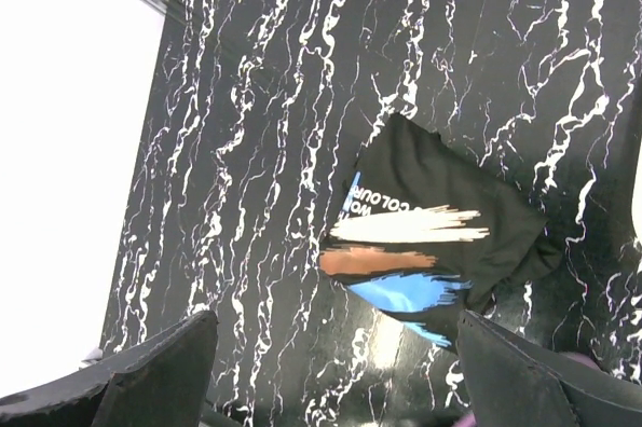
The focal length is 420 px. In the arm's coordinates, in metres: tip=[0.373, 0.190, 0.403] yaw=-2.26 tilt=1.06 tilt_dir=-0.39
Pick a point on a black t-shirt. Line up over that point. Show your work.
Black t-shirt: at (428, 232)
Where the gripper would land: (493, 313)
Error right in the image ≈ -0.061 m
Error up in the image ≈ 0.094 m
Image right, in the arm's axes = (cos(yaw), sin(yaw)) = (cos(-2.26), sin(-2.26)) = (-0.636, -0.772)
Image up, in the arm's axes = (-sin(yaw), cos(yaw)) = (0.772, -0.636)
Move = error right × image right + error up × image up = -0.061 × (-0.636, -0.772) + 0.094 × (0.772, -0.636) = (0.111, -0.013) m
New position = tip + move = (0.373, 0.190) + (0.111, -0.013) = (0.484, 0.177) m
Length of the move = √(0.111² + (-0.013)²) = 0.112 m
Already lined up (within 0.02 m)? 0.112 ≥ 0.02, so no
